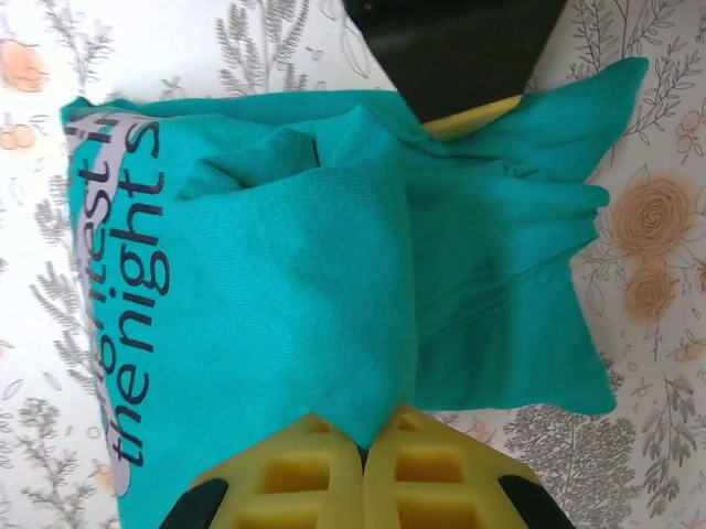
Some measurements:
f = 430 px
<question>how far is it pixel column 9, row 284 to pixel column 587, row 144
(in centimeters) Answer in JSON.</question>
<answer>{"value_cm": 26.0}</answer>
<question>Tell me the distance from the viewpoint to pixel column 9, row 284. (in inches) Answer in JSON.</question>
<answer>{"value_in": 7.4}</answer>
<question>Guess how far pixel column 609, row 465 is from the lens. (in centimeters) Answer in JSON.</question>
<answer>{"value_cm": 26.4}</answer>
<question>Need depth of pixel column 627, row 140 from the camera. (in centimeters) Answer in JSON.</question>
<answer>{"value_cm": 20.2}</answer>
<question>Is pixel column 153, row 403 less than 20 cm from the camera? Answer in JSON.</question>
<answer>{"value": true}</answer>
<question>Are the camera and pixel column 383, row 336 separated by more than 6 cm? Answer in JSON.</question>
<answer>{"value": true}</answer>
